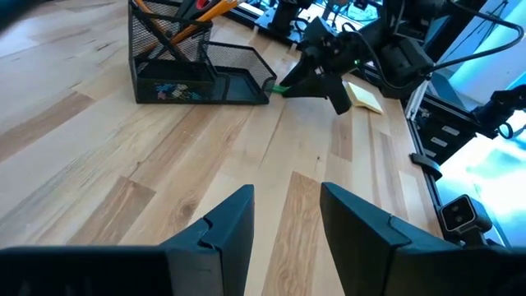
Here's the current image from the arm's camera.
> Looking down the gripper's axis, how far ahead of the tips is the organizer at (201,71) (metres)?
0.340
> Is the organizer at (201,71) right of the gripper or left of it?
left
